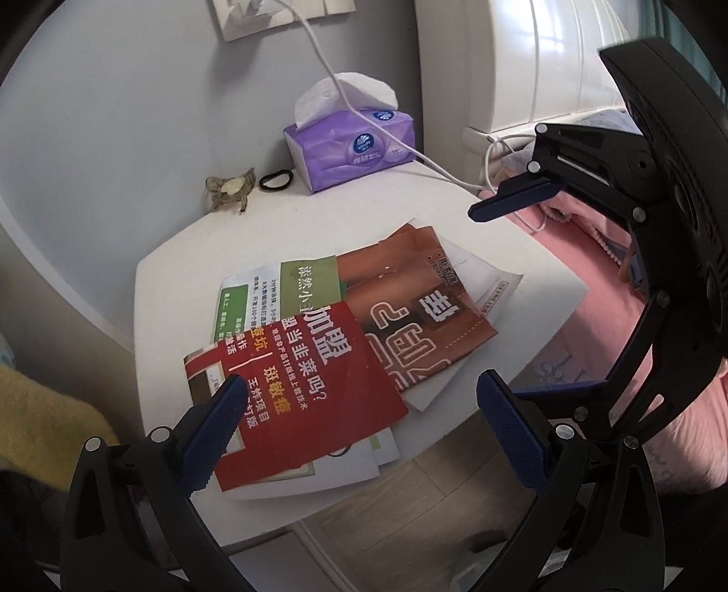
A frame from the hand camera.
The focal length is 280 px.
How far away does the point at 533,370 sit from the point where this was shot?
Looks like 36.1 cm.

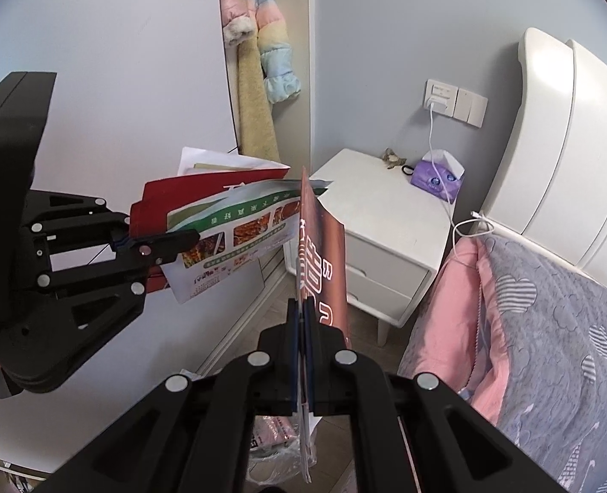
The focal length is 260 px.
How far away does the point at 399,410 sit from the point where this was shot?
Looks like 6.6 cm.

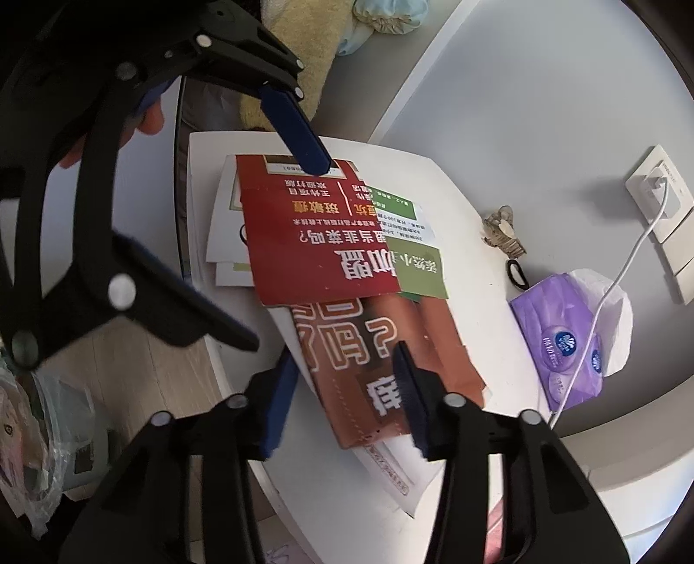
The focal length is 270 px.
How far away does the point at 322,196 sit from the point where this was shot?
Looks like 17.4 cm.

